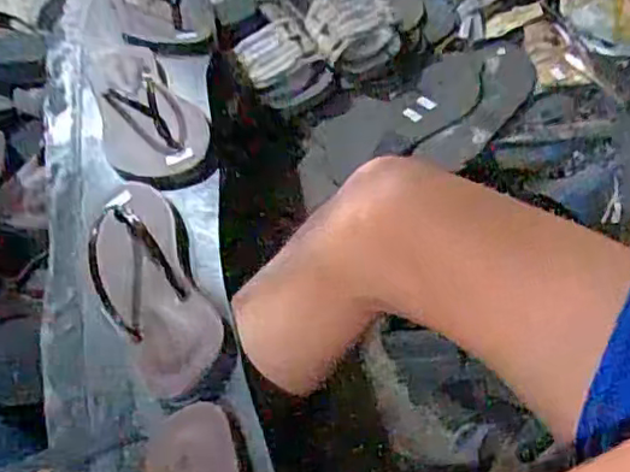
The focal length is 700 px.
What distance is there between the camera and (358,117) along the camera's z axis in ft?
2.83

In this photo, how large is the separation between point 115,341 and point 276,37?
48.9 centimetres

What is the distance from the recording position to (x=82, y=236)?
2.173 feet

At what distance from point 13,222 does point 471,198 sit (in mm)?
443

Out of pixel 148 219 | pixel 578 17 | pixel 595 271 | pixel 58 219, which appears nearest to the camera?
pixel 595 271

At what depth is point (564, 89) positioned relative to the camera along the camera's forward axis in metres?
0.85

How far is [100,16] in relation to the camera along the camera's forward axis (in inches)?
34.86

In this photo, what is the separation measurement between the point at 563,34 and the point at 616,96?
12.4cm

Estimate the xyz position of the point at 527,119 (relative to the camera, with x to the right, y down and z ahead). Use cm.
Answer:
(26.3, -14.5, 83.8)

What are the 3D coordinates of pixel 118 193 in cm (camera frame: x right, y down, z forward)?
(-16.3, -3.5, 65.6)

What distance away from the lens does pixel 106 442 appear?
53.6cm

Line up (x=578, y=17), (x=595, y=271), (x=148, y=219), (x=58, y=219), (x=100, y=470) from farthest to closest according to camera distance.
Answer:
(x=578, y=17)
(x=58, y=219)
(x=148, y=219)
(x=100, y=470)
(x=595, y=271)

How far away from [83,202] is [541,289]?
0.42 m

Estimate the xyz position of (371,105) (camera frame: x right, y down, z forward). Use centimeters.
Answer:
(7.4, -16.1, 87.7)

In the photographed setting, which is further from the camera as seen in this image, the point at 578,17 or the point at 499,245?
the point at 578,17

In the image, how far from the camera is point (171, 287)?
21.75 inches

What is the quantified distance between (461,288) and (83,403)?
30.1 centimetres

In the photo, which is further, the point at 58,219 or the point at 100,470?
the point at 58,219

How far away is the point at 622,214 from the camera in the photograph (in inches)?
28.03

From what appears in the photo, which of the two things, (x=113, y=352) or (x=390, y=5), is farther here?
(x=390, y=5)

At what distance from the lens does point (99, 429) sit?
54.5 cm

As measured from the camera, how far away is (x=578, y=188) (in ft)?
2.46

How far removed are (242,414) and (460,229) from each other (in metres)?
0.20
